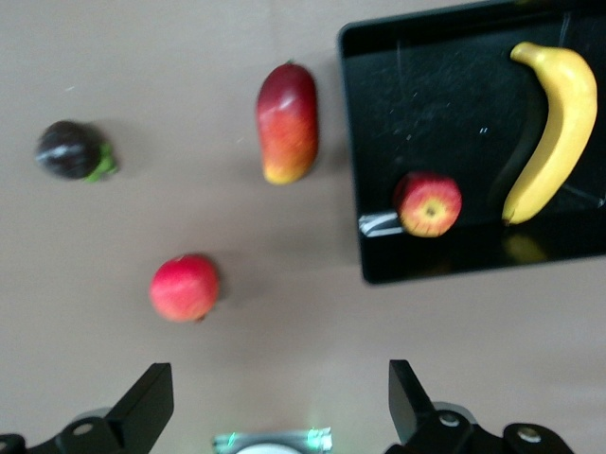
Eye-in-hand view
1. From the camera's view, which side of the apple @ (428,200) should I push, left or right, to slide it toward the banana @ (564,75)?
Left
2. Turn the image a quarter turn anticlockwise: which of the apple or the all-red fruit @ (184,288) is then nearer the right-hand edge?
The all-red fruit
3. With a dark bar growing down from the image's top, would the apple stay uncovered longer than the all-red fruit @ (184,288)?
No
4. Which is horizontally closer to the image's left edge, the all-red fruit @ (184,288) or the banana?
The all-red fruit
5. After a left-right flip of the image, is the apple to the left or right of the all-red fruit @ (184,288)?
Left
